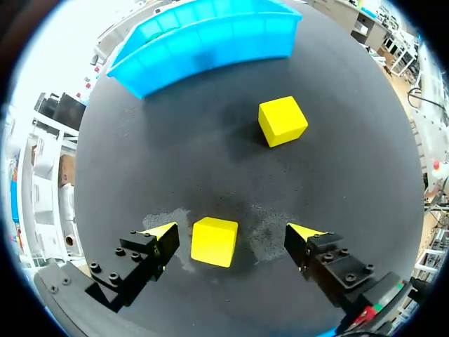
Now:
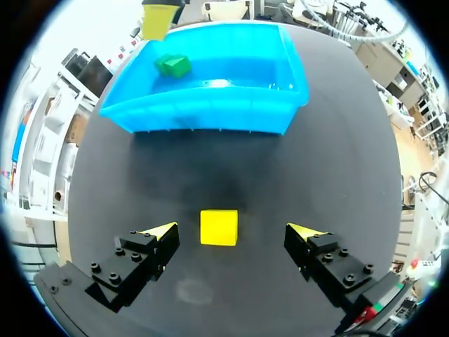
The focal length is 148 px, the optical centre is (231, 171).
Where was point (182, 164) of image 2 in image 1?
[211, 97]
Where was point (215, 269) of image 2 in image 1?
[292, 189]
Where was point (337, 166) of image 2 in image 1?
[341, 74]
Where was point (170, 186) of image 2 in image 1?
[205, 119]
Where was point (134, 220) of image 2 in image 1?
[166, 180]
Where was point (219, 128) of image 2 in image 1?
[237, 61]
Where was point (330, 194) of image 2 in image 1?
[348, 92]
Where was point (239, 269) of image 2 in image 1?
[315, 176]
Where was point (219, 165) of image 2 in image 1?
[249, 86]
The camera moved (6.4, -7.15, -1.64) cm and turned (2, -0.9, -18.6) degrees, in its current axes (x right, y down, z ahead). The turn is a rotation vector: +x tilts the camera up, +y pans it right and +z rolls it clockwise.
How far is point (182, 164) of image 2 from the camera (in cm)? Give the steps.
Match in image 1: (211, 97)
Lens distortion: too large to triangulate
Estimated depth ≈ 16.7 cm
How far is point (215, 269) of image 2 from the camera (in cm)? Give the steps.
Match in image 1: (292, 189)
Lens distortion: too large to triangulate
Estimated depth ≈ 13.6 cm
